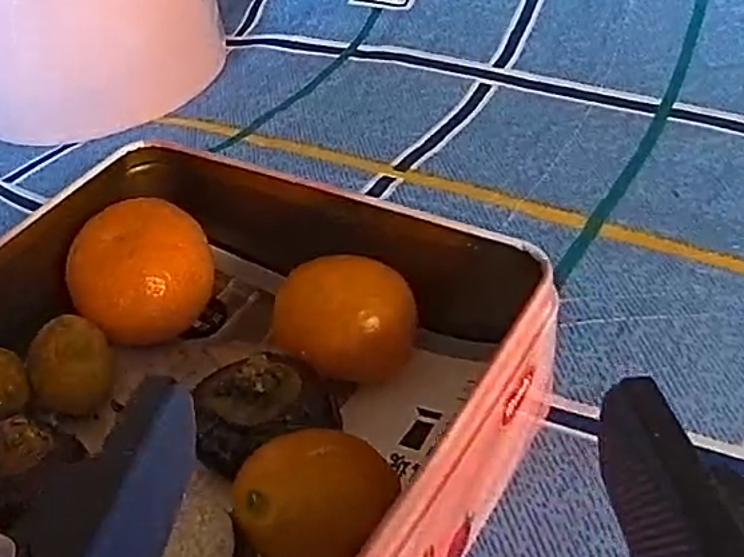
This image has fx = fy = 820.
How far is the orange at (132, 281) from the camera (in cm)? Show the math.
True span ≈ 4.3 cm
Opposite edges: (96, 325), (188, 215)
Span in the image = √((188 − 96)² + (325 − 215)²) = 143 px
Depth = focal length × true span / span in the image = 820 × 4.3 / 143 = 24.7 cm
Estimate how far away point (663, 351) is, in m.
0.225
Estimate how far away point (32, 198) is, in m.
0.322
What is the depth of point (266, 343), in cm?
24.4
